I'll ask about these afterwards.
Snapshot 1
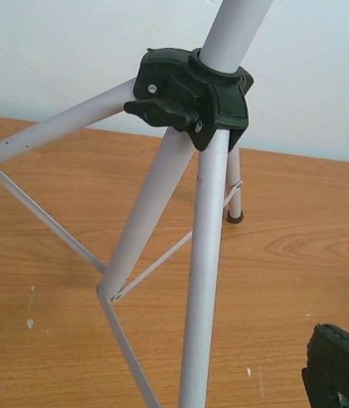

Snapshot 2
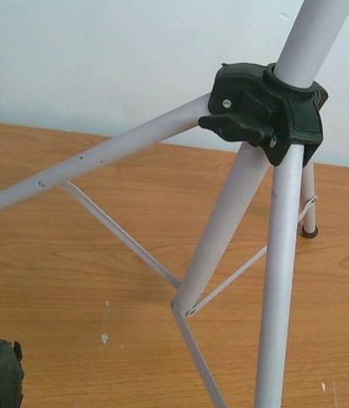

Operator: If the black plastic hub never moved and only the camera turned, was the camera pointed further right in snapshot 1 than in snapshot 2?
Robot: yes
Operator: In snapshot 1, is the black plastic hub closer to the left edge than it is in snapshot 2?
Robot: yes
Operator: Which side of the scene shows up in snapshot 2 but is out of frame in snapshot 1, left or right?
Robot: left
